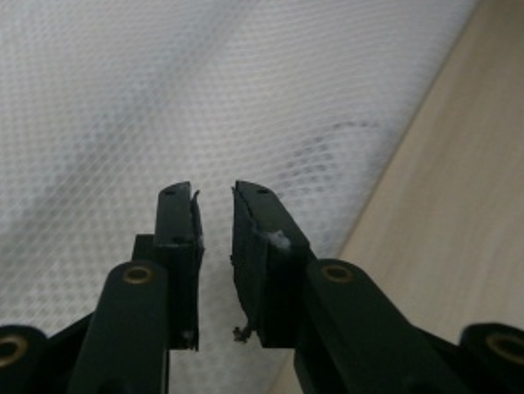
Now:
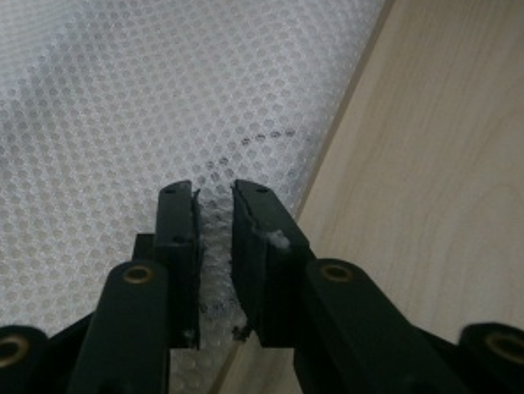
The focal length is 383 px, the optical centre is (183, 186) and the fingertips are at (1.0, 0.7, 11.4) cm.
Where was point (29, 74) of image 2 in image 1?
[150, 72]
